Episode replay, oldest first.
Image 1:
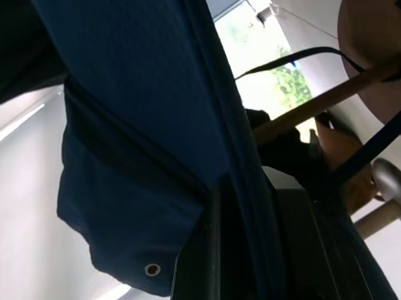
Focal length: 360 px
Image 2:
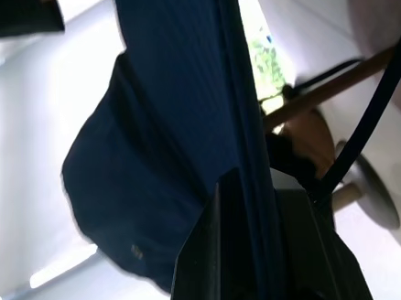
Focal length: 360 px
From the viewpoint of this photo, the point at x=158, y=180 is 0.178 metres away.
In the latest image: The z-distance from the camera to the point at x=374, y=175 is 0.448 metres.
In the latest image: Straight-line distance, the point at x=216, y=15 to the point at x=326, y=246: 0.046 metres.
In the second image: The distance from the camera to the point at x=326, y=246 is 0.066 metres.
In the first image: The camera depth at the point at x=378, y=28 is 0.232 metres.
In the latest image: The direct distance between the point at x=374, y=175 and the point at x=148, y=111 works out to 0.374 metres.
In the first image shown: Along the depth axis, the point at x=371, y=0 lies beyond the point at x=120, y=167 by 0.067 metres.
